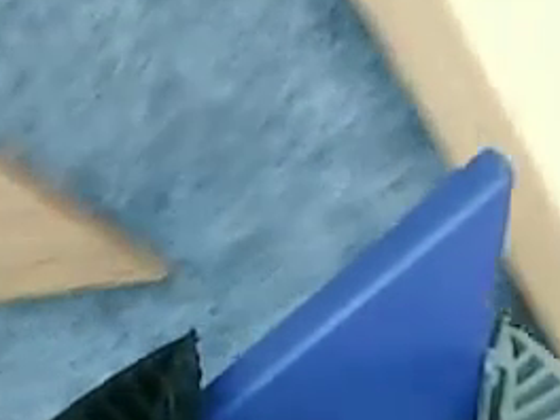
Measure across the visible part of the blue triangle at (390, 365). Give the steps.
True size ~ 2.7 cm
Edge pixels: (259, 343), (478, 380)
Size in the image = sqrt((478 - 259)**2 + (380 - 343)**2) = 222 px
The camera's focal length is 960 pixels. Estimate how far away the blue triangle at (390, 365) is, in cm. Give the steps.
Distance from the camera = focal length * true size / size in the image = 960 * 2.7 / 222 = 11.7 cm
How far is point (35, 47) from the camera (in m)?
0.139
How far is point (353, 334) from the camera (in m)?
0.111
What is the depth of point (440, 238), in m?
0.108
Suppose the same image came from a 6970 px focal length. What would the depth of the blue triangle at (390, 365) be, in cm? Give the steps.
Distance from the camera = focal length * true size / size in the image = 6970 * 2.7 / 222 = 84.8 cm
